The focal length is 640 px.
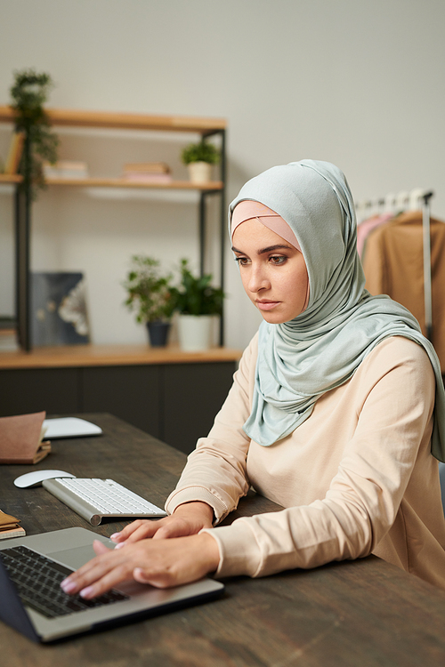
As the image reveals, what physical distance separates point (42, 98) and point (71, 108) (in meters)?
0.41

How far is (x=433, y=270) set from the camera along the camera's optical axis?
10.6 ft

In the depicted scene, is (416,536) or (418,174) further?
(418,174)

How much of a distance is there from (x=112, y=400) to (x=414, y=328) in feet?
7.50

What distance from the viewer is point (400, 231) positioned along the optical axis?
3.17m

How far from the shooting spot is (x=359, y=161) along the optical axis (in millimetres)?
4121

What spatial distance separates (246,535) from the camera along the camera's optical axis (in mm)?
875

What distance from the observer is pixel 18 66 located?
3445 mm

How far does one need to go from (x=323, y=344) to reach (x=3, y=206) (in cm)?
280

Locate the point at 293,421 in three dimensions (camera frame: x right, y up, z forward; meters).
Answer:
(0.13, -0.17, 1.22)

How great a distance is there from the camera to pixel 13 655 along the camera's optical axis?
68 centimetres

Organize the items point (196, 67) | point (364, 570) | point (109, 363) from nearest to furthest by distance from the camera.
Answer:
1. point (364, 570)
2. point (109, 363)
3. point (196, 67)

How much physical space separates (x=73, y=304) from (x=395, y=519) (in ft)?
9.24

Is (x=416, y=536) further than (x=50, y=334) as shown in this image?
No

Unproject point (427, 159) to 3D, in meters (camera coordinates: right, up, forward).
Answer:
(1.37, 1.16, 4.27)

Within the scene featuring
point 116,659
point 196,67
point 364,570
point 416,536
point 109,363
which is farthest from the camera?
point 196,67

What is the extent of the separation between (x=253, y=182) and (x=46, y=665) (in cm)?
85

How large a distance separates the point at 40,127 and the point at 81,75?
48 cm

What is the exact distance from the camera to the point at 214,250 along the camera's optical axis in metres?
3.88

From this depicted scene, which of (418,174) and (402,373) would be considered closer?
(402,373)

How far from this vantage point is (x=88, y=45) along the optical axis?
356cm

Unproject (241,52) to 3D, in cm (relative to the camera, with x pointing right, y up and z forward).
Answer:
(11, 168, 382)

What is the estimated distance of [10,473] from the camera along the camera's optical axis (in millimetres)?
1449
